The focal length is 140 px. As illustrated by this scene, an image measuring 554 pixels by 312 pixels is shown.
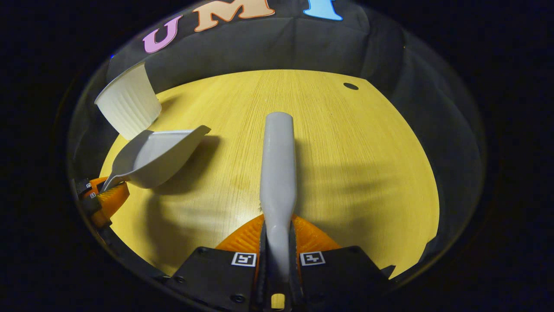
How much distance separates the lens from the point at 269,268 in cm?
8.5

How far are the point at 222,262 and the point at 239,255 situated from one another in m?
0.01

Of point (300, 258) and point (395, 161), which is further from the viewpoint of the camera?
point (395, 161)

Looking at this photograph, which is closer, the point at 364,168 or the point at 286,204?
the point at 286,204

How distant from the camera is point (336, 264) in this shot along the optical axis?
58mm

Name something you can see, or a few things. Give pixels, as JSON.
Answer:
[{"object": "small broom", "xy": [278, 173]}]

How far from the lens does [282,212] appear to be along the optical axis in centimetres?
10.5

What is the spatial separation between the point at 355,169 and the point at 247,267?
0.22 m

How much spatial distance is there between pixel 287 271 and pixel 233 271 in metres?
0.05

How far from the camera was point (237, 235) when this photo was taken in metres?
0.10

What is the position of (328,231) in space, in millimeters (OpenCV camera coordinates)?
(76, 96, 168)

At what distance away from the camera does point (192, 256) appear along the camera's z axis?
0.06 meters

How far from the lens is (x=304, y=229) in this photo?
11.0 centimetres

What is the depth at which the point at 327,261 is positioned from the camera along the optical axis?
0.204 feet

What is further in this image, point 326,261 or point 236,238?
point 236,238

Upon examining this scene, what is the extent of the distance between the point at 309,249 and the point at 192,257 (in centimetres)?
7.9

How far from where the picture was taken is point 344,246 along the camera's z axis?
0.506ft

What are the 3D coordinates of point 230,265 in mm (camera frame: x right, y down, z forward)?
(-24, 62, 60)
